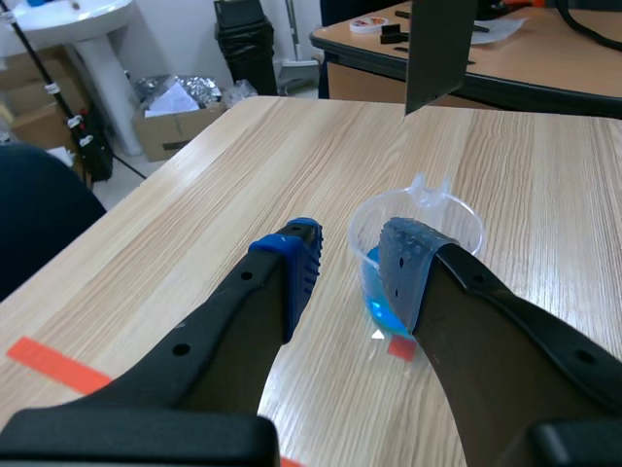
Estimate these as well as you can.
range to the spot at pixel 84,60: 192.5 centimetres
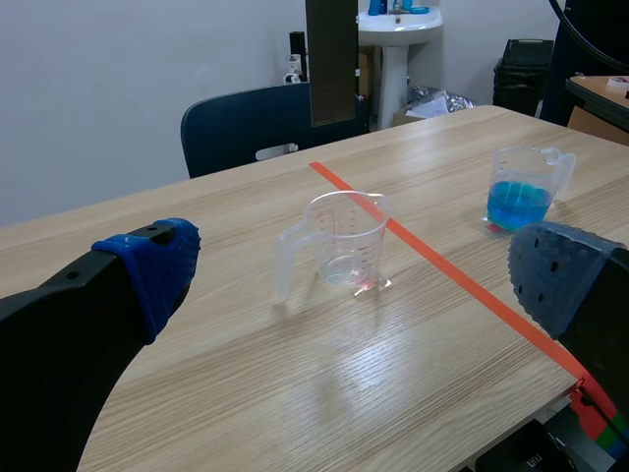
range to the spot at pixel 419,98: 252.8 centimetres
